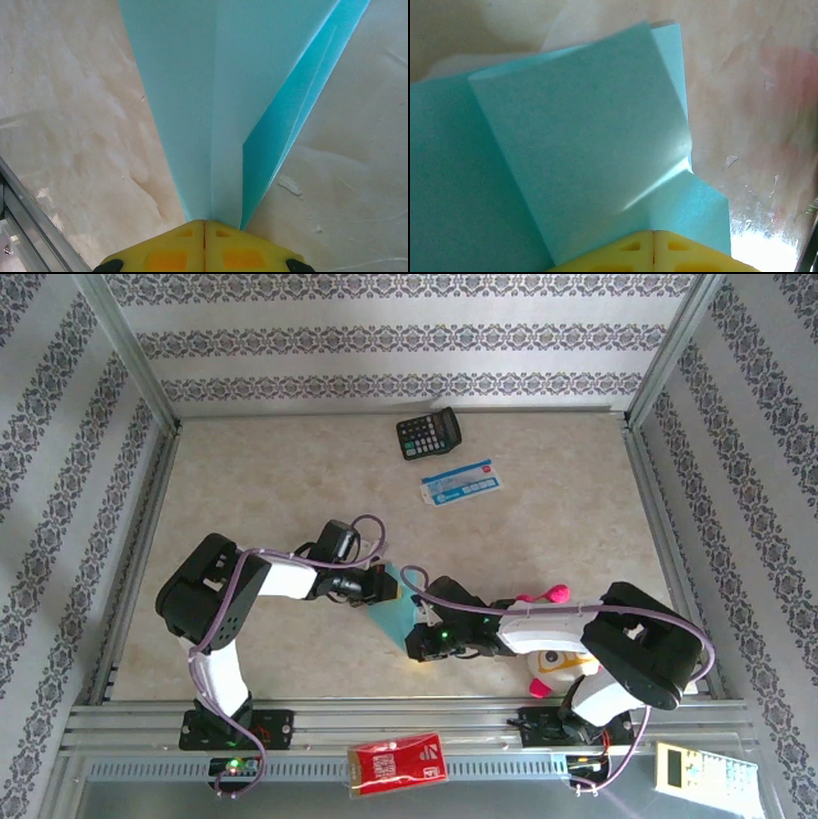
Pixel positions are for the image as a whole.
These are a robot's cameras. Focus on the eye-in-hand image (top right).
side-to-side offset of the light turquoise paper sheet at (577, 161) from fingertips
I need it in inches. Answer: Roughly 0.7 in to the left.
